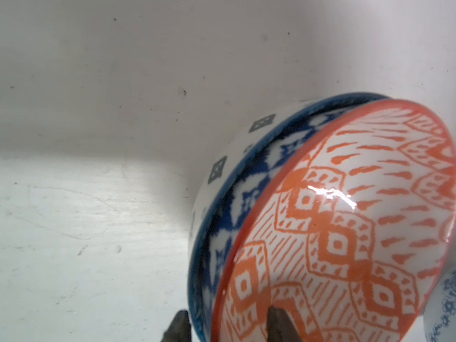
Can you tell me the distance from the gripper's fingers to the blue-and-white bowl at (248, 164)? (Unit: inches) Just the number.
1.9
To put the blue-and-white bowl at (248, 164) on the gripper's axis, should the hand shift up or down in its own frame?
up
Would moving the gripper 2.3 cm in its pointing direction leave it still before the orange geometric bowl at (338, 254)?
Yes.
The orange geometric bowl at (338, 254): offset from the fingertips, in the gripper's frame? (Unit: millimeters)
right: 54, down: 25, forward: 54
